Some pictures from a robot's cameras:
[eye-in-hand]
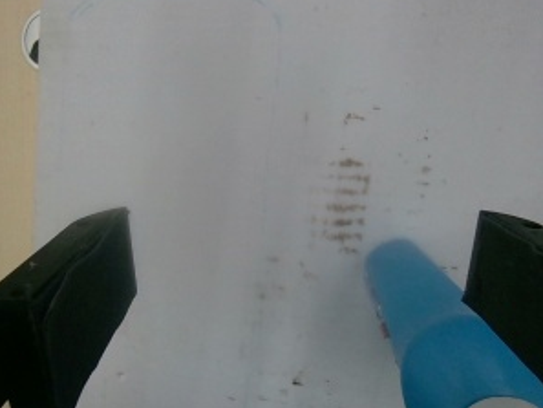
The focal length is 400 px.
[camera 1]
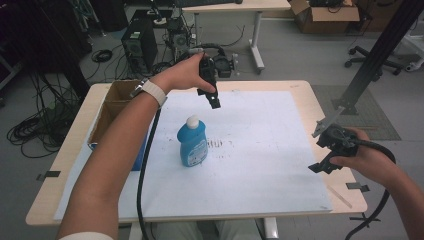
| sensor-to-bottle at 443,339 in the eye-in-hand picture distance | 15.1 centimetres |
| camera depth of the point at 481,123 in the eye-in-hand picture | 28.4 centimetres |
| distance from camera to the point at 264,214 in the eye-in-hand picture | 31.2 centimetres |
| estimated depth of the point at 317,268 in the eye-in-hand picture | 31.1 centimetres |
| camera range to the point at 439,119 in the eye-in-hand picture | 28.7 centimetres |
